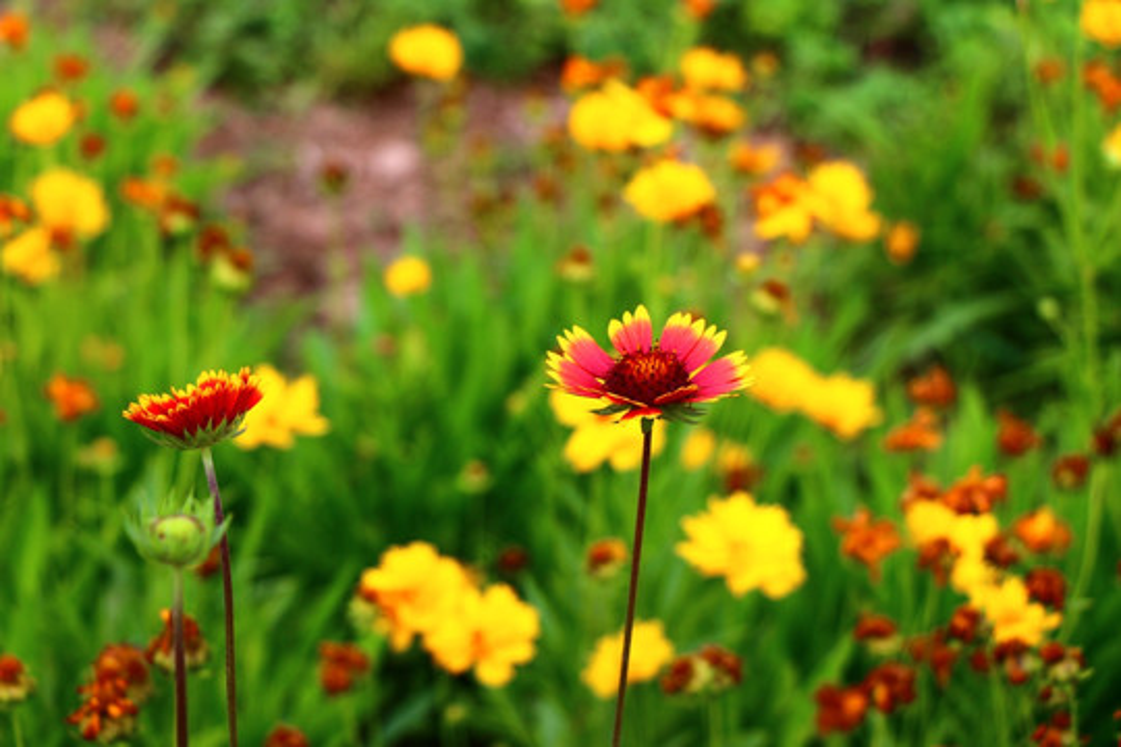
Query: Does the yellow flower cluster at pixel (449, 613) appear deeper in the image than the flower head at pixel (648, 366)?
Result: Yes
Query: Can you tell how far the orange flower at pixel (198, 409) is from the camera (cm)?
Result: I'd estimate 61.6 centimetres.
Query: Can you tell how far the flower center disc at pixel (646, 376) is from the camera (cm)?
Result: It's roughly 64.6 centimetres from the lens.
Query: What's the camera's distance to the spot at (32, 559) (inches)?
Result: Around 41.5 inches.
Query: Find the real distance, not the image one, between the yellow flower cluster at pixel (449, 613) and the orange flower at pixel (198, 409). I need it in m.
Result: They're about 0.260 metres apart.
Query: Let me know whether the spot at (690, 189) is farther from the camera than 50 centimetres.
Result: Yes
